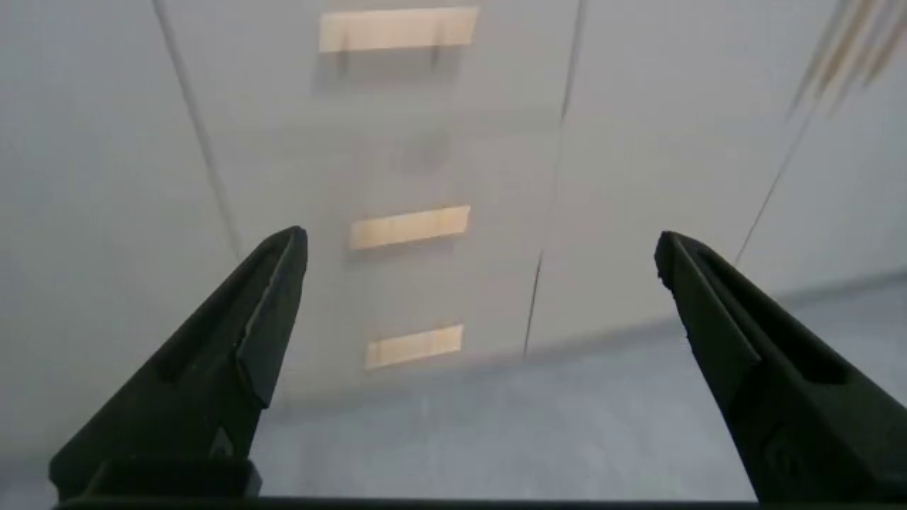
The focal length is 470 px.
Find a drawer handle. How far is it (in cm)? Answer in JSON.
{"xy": [357, 30], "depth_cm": 44.2}
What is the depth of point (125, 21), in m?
0.383
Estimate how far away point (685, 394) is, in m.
0.832
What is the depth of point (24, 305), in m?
0.503
